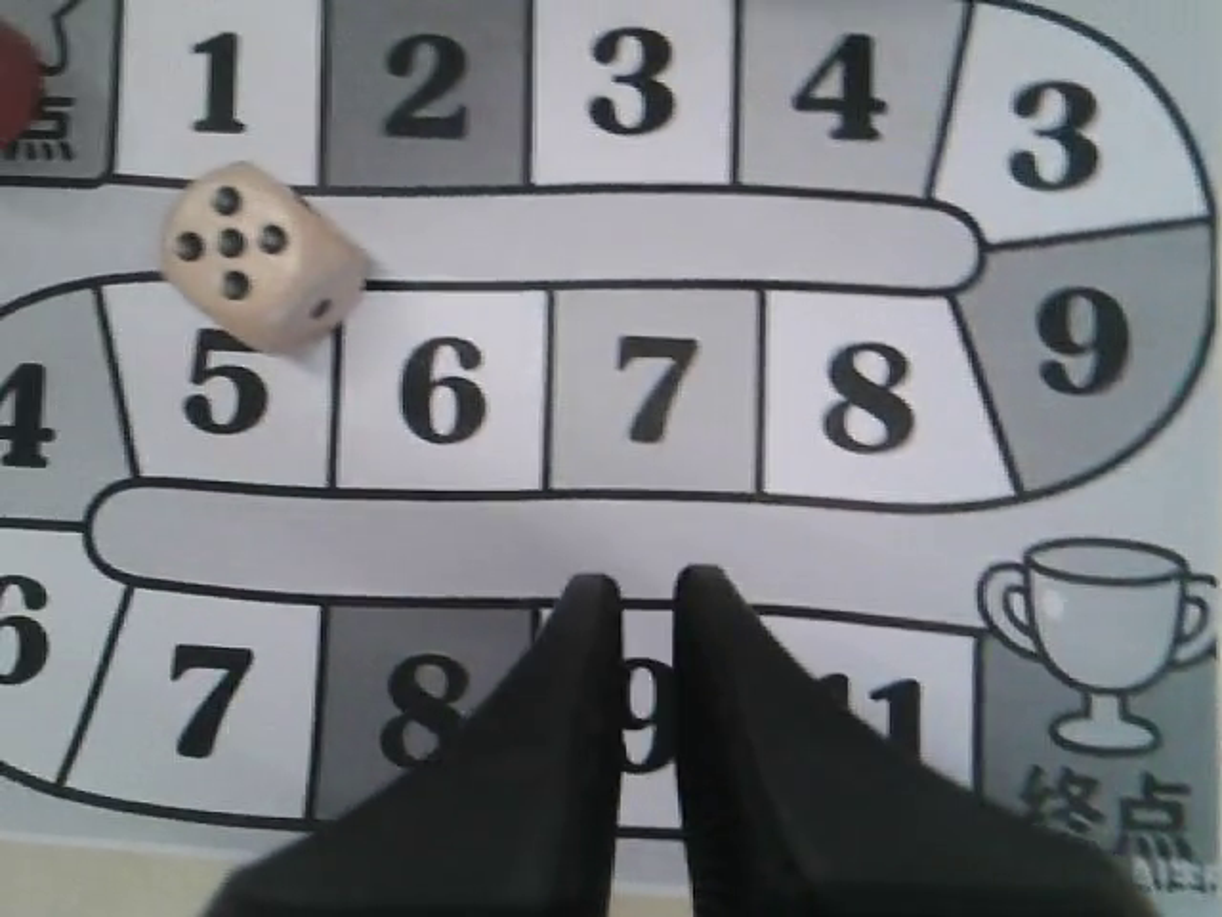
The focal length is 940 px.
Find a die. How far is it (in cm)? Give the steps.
Location: (252, 253)
Edge pixels: (213, 318), (305, 203)
Span in the image = √((305 - 213)² + (318 - 203)²) = 147 px
Actual span ≈ 2.8 cm
Depth = focal length × actual span / span in the image = 940 × 2.8 / 147 = 17.9 cm
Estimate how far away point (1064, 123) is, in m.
0.20
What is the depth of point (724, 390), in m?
0.20
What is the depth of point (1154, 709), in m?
0.20
